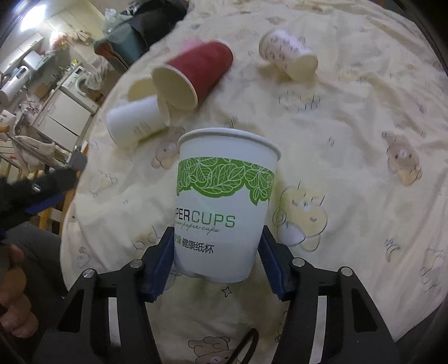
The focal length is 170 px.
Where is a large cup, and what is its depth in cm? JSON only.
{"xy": [226, 172], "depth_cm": 8.6}
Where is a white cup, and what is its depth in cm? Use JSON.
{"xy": [133, 121], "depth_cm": 20.3}
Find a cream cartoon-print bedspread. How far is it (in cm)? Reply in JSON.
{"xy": [360, 195], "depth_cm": 11.2}
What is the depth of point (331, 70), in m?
0.18
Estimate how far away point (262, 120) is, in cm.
18.5
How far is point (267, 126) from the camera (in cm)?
17.9
